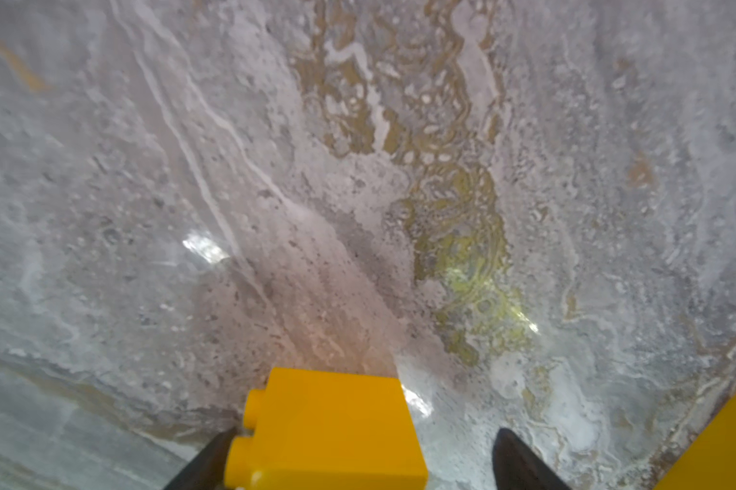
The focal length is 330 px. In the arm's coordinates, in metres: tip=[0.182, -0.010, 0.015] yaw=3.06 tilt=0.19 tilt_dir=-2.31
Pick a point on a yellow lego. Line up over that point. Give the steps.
Yellow lego: pixel (329, 470)
Going straight down, the gripper lands at: (363, 449)
Error right in the image ≈ -0.010 m
Error up in the image ≈ 0.017 m (as if seen from straight overhead; perspective puts the point's pixel below the landing spot)
Image right, in the arm's axes = (cos(yaw), sin(yaw)) = (cos(3.06), sin(3.06)) = (-0.997, 0.082)
Image up, in the arm's axes = (-sin(yaw), cos(yaw)) = (-0.082, -0.997)
Move = error right × image right + error up × image up = -0.010 × (-0.997, 0.082) + 0.017 × (-0.082, -0.997) = (0.009, -0.018) m
Target = tip + move = (0.182, -0.010) + (0.009, -0.018) = (0.191, -0.028) m
Length of the move = √(0.009² + (-0.018)²) = 0.02012 m
Lined up before moving (within 0.02 m)? 0.02012 ≥ 0.02, so no
